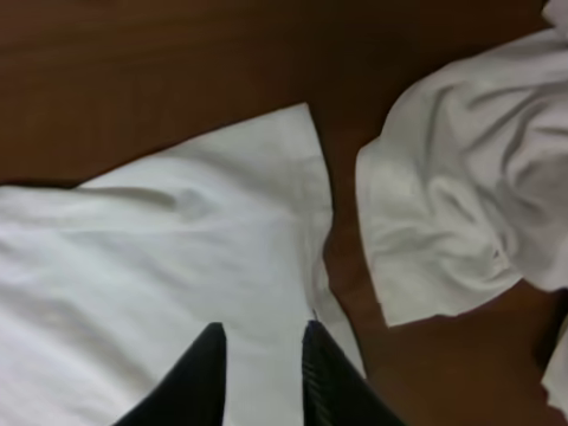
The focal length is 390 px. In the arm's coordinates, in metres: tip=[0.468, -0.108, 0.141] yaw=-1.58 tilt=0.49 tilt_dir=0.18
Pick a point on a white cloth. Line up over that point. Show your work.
White cloth: at (62, 288)
Spot straight below the gripper: (289, 280)
Error right in the image: about -0.152 m
Error up in the image: about -0.009 m
Image right, in the arm's axes = (cos(yaw), sin(yaw)) = (cos(-1.58), sin(-1.58)) = (-0.009, -1.000)
Image up, in the arm's axes = (-sin(yaw), cos(yaw)) = (1.000, -0.009)
Move = error right * image right + error up * image up = -0.152 * (-0.009, -1.000) + (-0.009) * (1.000, -0.009) = (-0.008, 0.152) m
Target = tip + move = (0.468, -0.108) + (-0.008, 0.152) = (0.460, 0.044) m
Distance to move = sqrt((-0.008)^2 + 0.152^2) = 0.152 m
Lined up to begin with (within 0.02 m)? 0.152 >= 0.02, so no
